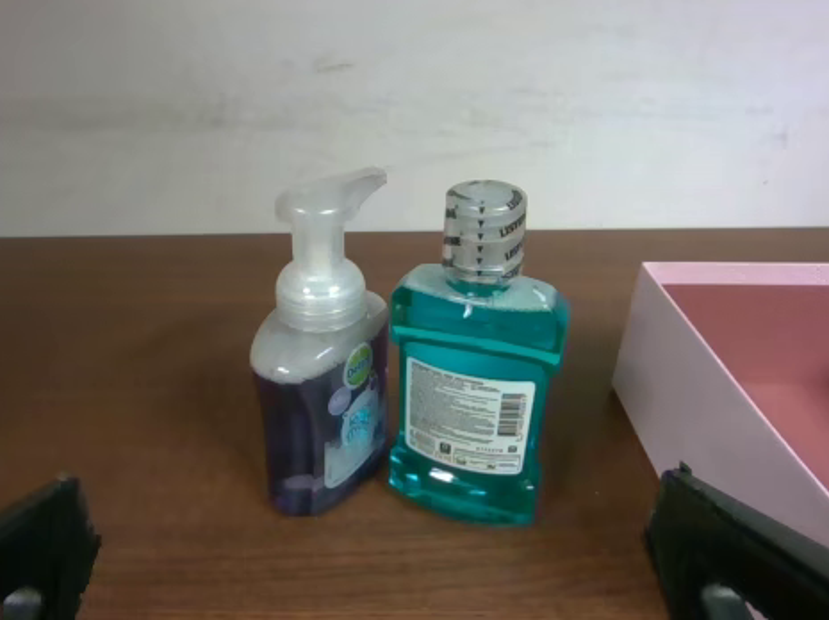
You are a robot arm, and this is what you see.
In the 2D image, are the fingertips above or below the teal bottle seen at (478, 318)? below
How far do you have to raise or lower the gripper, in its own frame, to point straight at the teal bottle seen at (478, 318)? 3.8 cm down
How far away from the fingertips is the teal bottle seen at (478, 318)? 14.9 cm
